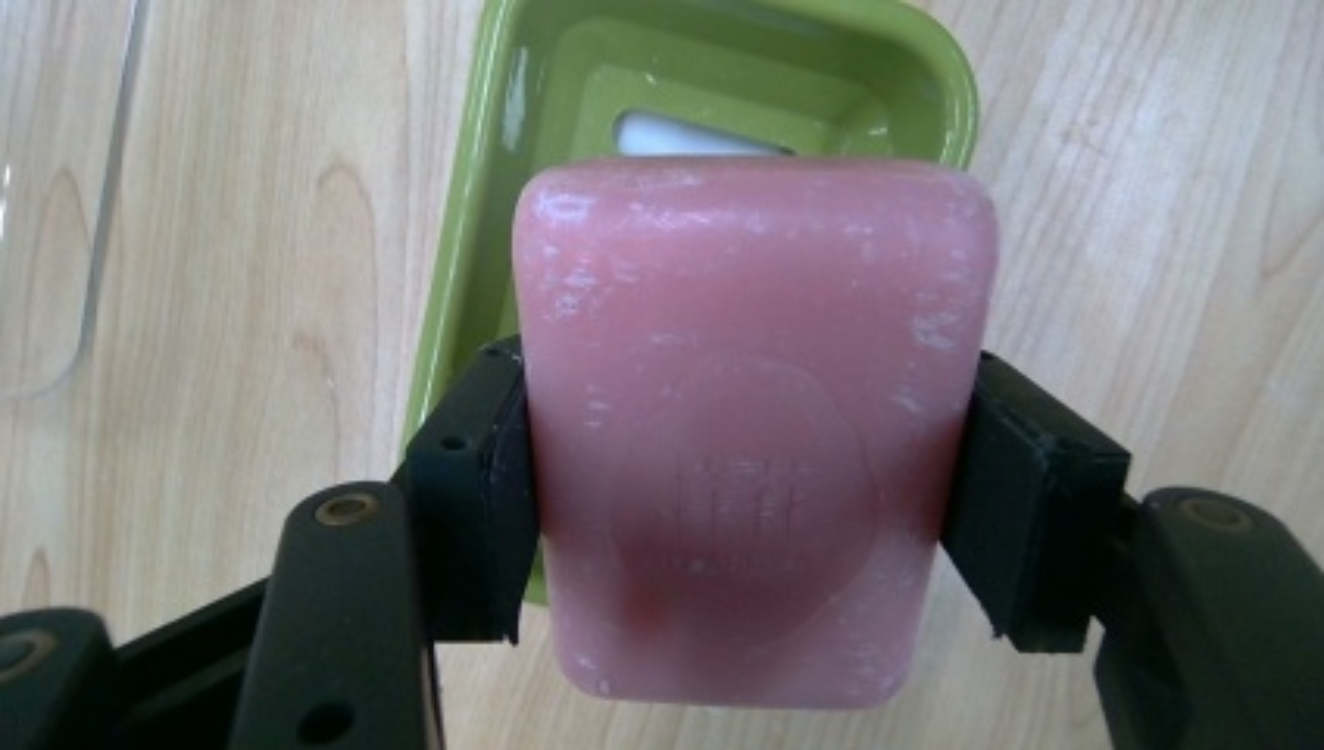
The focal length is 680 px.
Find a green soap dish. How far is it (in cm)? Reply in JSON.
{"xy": [810, 76], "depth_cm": 13.7}
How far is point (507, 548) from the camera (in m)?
0.07
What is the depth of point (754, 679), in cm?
8.7
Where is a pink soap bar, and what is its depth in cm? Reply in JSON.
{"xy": [750, 292], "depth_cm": 7.0}
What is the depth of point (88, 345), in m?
0.17
